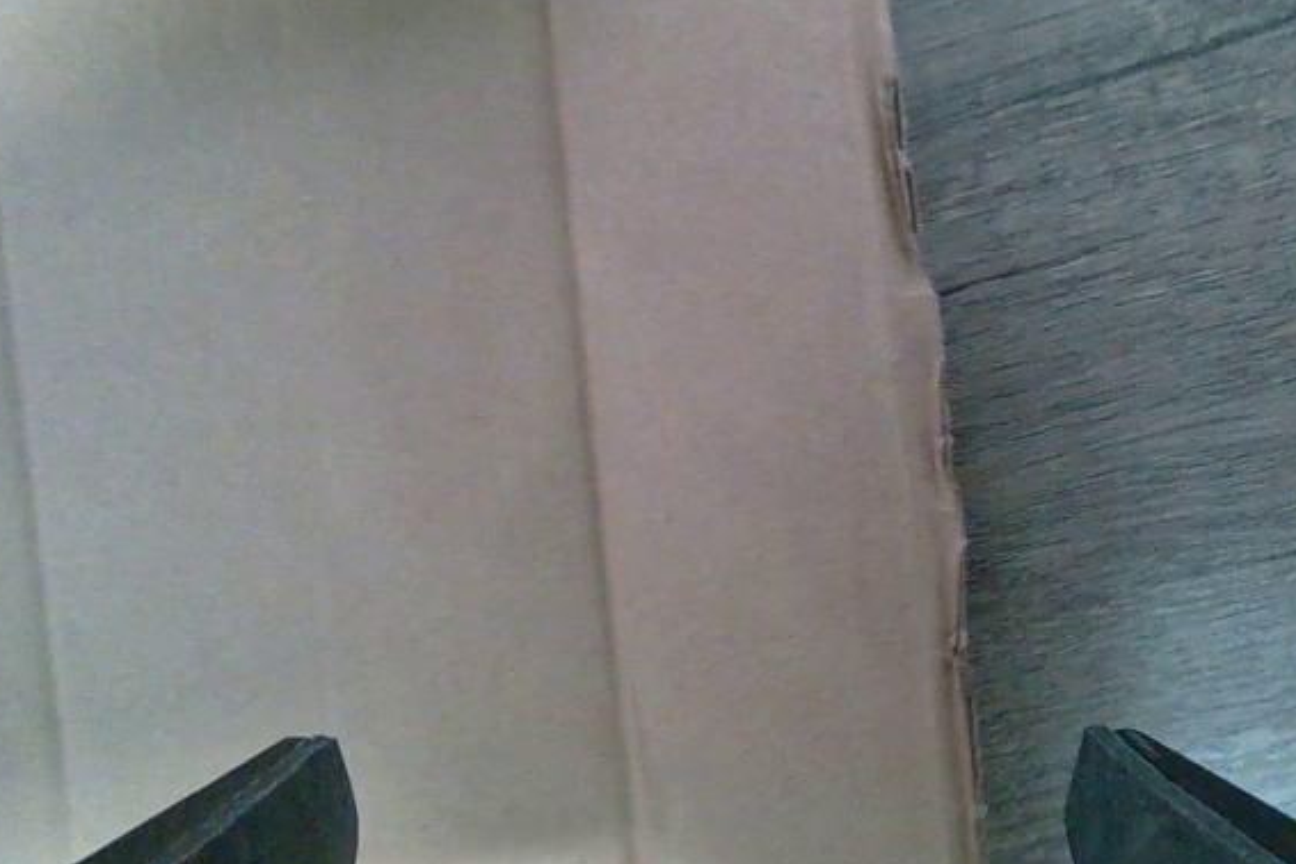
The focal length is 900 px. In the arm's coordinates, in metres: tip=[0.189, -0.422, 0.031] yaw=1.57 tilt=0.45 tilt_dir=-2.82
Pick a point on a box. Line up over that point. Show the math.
Box: at (456, 339)
Spot straight below the gripper: (738, 721)
Gap right in the picture ≈ -0.038 m
Gap up in the picture ≈ 0.052 m
Picture right, in the arm's axes = (cos(yaw), sin(yaw)) = (cos(1.57), sin(1.57)) = (0.001, 1.000)
Picture up, in the arm's axes = (-sin(yaw), cos(yaw)) = (-1.000, 0.001)
Move = gap right × picture right + gap up × picture up = -0.038 × (0.001, 1.000) + 0.052 × (-1.000, 0.001) = (-0.052, -0.038) m
Target = tip + move = (0.189, -0.422) + (-0.052, -0.038) = (0.137, -0.460) m
Distance to move = √((-0.052)² + (-0.038)²) = 0.064 m
Lined up to begin with (within 0.02 m)? 0.064 ≥ 0.02, so no
